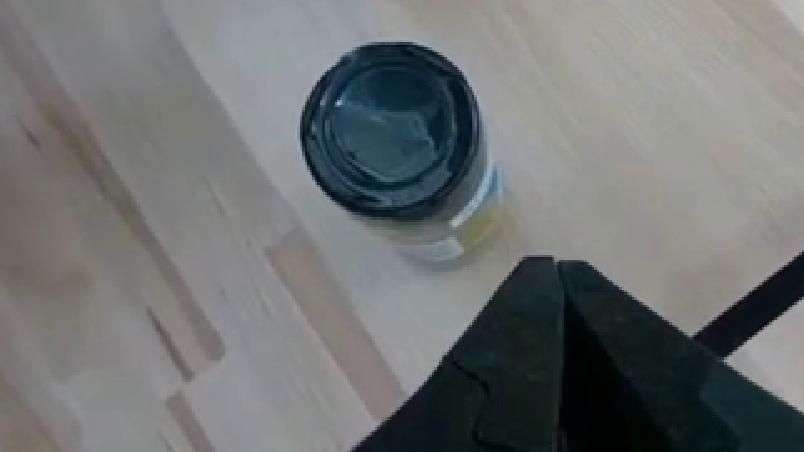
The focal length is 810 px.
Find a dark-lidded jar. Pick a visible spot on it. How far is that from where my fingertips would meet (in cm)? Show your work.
Where the fingertips would meet: pixel (560, 292), depth ≈ 10.9 cm
Dark-lidded jar: pixel (393, 123), depth ≈ 20.0 cm
Forward = object depth - fingertip depth = 20.0 - 10.9 = 9.1 cm
Right of the fingertips ≈ -3.3 cm
Down from the fingertips ≈ -2.6 cm
Total distance = sqrt(forward^2 + right^2 + down^2) = sqrt(9.1^2 + (-3.3)^2 + (-2.6)^2) = 10.0 cm
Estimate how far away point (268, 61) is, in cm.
31.5
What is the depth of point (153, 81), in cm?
47.8
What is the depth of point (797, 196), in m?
0.286
